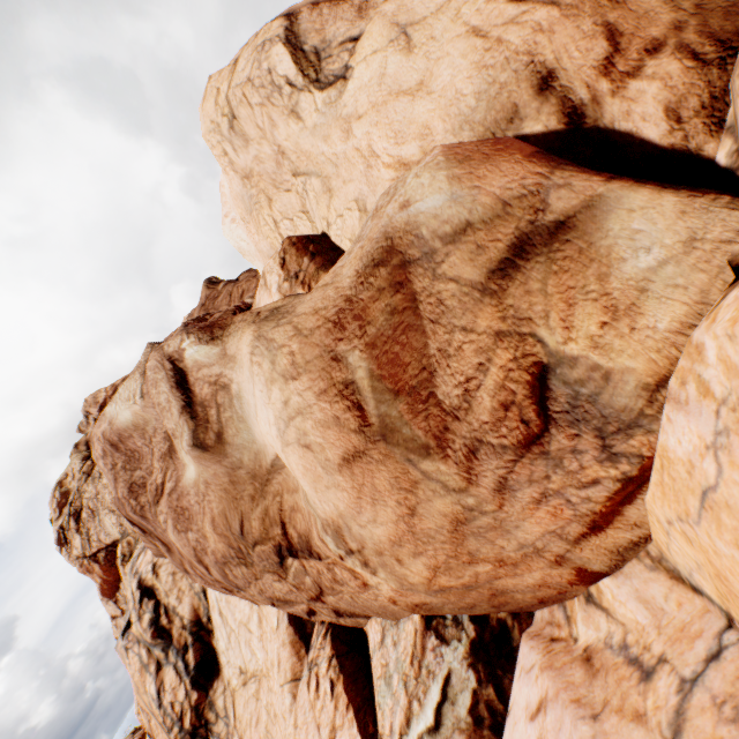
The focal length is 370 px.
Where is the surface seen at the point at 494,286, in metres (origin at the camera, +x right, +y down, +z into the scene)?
(1.91, -1.26, 5.64)

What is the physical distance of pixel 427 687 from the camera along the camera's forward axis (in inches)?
271

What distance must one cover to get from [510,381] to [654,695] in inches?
149

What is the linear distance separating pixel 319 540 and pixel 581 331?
593 centimetres

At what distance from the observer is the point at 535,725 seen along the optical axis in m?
5.54

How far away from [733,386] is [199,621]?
16398 millimetres

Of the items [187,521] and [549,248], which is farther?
[187,521]

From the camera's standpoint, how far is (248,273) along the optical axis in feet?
129

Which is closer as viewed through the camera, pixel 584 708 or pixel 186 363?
pixel 584 708

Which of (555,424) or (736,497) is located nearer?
(736,497)

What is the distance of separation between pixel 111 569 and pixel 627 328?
38.2 meters

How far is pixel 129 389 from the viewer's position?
11062 millimetres

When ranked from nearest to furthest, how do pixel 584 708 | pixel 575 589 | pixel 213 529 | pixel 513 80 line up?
pixel 584 708
pixel 575 589
pixel 513 80
pixel 213 529

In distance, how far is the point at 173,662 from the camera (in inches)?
513

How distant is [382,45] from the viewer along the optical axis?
29.6ft

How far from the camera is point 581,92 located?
5980mm

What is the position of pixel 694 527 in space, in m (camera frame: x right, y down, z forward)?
(3.40, 1.65, 3.87)

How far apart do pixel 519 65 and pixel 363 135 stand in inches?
145

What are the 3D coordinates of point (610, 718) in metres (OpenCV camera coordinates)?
(2.90, 4.21, 4.46)

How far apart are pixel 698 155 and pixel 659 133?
2.15ft

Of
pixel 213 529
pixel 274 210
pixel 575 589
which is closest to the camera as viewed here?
pixel 575 589

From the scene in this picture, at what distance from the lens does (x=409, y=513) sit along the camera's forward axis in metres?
5.84

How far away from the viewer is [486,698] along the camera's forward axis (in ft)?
21.4
